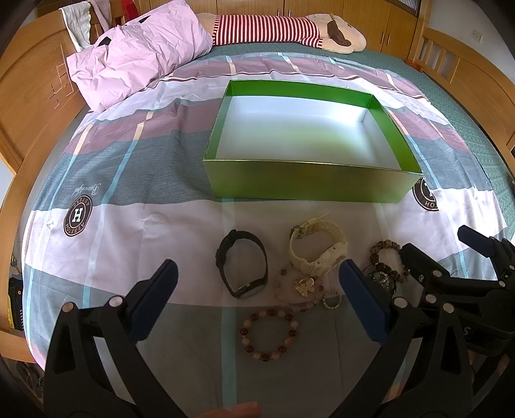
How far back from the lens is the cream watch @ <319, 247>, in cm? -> 21.7 cm
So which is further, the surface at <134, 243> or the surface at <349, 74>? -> The surface at <349, 74>
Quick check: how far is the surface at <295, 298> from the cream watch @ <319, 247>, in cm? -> 6.4 cm
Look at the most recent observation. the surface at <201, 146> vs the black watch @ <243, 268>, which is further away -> The surface at <201, 146>
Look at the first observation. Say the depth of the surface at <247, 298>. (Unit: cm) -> 18.9 cm
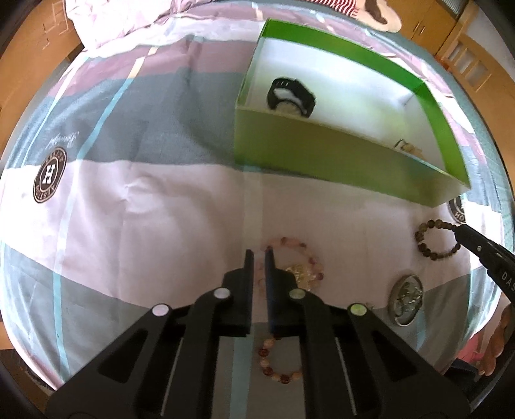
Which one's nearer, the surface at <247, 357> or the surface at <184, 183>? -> The surface at <247, 357>
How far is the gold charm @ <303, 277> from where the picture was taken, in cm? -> 15.1 cm
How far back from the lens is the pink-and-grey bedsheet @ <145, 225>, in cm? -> 14.8 cm
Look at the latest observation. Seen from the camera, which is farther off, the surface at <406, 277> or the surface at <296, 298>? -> The surface at <406, 277>
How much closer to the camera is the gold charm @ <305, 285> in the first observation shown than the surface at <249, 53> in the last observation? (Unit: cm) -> 5.6 cm
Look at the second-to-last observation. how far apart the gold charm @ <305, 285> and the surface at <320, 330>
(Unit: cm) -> 5.4 cm
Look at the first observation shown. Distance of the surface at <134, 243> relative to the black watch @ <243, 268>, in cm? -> 14.4 cm
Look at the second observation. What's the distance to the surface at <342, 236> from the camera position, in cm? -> 16.6 cm
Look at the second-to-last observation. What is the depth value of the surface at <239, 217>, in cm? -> 23.7 cm
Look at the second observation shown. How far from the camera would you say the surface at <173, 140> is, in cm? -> 17.6 cm
